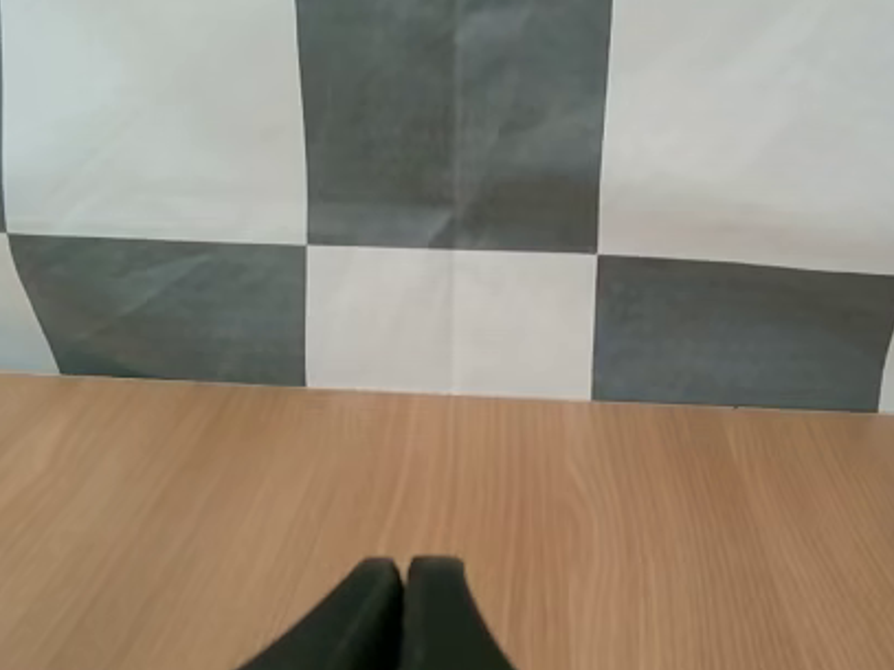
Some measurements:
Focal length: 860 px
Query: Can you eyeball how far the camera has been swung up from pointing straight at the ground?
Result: 61°
